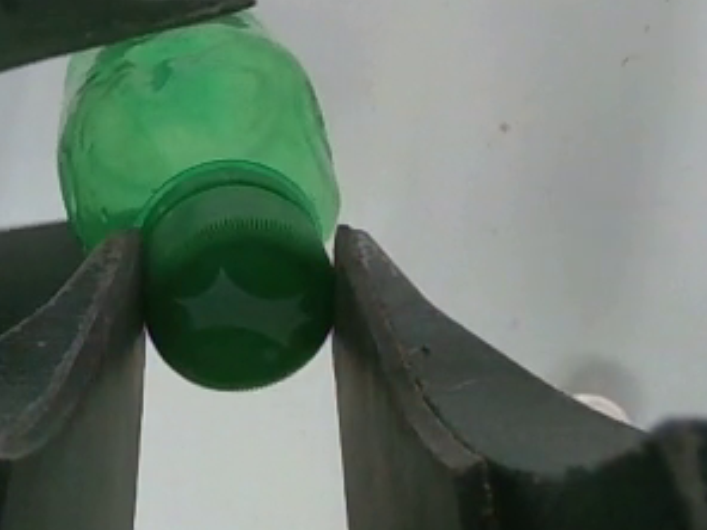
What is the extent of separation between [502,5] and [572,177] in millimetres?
86

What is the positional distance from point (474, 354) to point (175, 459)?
402 millimetres

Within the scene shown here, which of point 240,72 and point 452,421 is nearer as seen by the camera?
point 452,421

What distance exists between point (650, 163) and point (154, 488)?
0.285m

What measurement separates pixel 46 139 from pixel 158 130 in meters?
0.400

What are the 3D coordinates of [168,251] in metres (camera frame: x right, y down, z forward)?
(-0.028, -0.002, 0.139)

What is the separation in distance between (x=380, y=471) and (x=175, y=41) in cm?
11.8

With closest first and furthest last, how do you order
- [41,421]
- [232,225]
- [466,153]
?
[41,421], [232,225], [466,153]

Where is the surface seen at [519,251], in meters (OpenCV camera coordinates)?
(0.070, -0.006, 0.409)

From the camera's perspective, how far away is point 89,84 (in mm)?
195

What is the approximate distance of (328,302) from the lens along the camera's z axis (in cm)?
14.5

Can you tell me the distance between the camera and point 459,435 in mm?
76

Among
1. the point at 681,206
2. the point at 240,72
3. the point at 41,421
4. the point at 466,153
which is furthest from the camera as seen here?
the point at 466,153

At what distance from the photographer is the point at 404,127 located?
438mm

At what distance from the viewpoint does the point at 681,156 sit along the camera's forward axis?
38.3cm

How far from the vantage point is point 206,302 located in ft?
0.457

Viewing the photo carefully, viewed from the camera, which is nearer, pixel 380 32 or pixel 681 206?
pixel 681 206

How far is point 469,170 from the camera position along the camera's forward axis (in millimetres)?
422

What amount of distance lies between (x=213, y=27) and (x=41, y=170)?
37.4cm

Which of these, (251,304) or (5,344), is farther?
(251,304)

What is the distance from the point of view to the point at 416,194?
432mm

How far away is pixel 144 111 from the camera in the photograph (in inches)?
7.05

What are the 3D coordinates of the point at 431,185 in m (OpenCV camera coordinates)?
(0.035, -0.037, 0.429)
